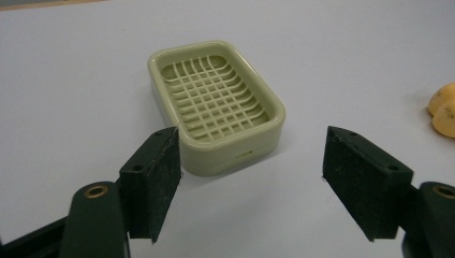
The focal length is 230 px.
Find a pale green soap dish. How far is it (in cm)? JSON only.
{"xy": [223, 106], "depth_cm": 19.9}
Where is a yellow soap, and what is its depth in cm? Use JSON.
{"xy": [441, 104], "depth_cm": 21.3}
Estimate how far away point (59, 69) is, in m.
0.241
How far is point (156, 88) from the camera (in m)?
0.192
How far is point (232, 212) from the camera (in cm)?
16.0
